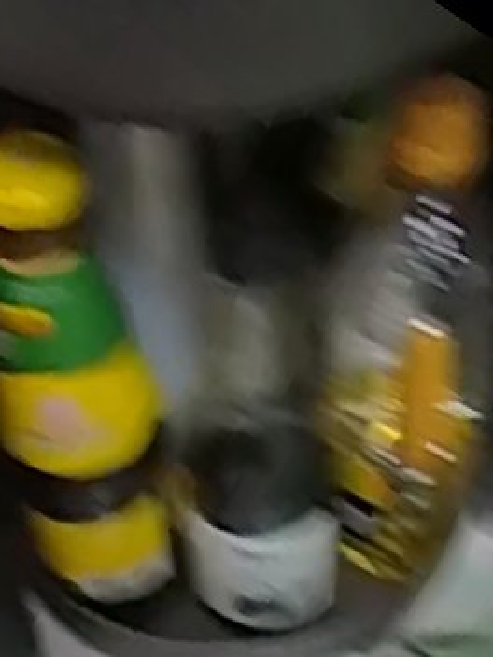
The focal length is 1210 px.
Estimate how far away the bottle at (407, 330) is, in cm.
50.0
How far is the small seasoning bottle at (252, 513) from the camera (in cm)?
53.6
